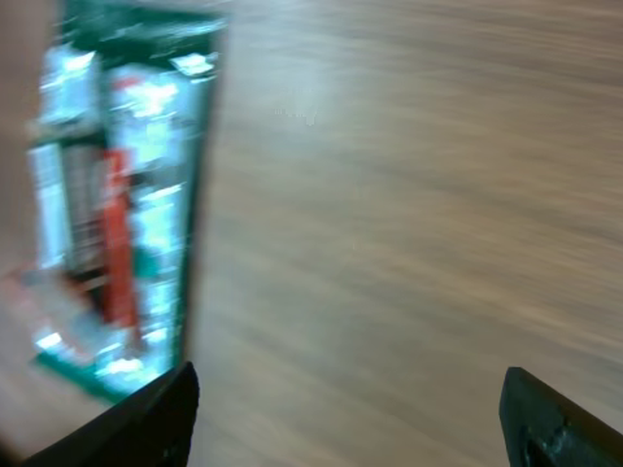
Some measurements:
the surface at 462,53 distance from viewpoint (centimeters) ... 18
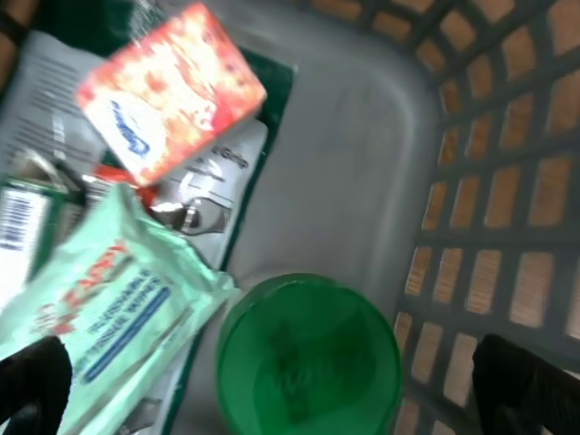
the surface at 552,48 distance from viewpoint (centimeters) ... 15
